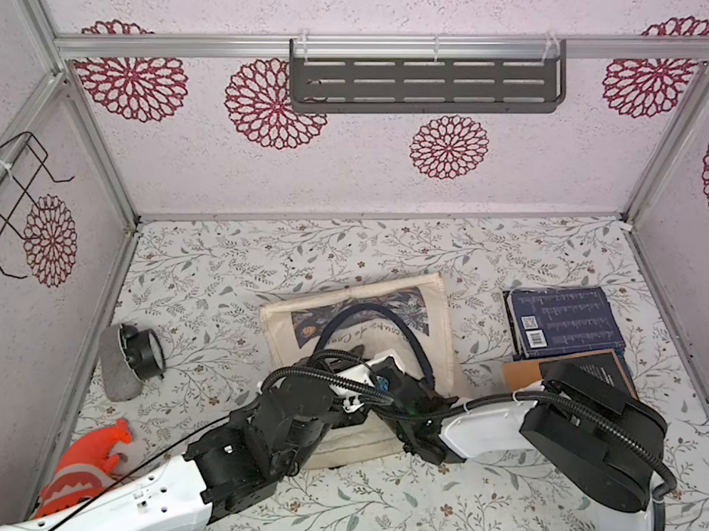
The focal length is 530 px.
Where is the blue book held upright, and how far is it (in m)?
(540, 319), 0.996 m
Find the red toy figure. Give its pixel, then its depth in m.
(88, 465), 0.799 m
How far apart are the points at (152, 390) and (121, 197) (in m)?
0.48
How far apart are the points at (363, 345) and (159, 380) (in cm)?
44.8
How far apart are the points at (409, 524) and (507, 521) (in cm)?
15.3
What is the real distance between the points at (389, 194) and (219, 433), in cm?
79.4
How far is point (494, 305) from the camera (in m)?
1.08
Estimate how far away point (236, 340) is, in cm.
102.9
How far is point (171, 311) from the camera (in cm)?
107.2
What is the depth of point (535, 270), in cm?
114.6
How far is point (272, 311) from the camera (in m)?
0.92
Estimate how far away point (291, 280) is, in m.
1.12
